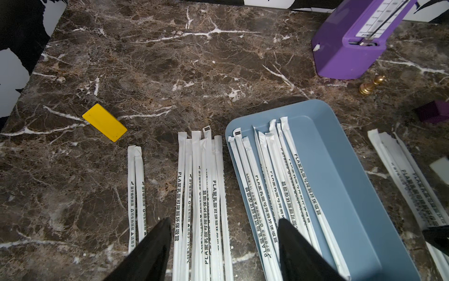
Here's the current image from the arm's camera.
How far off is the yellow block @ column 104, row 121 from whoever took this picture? I'd say 25.6 cm.
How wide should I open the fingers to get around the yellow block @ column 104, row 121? Maybe 3.1 cm.
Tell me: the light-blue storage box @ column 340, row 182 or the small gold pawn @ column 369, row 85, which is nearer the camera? It looks like the light-blue storage box is nearer.
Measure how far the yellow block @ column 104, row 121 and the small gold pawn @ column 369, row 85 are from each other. 49.4 cm
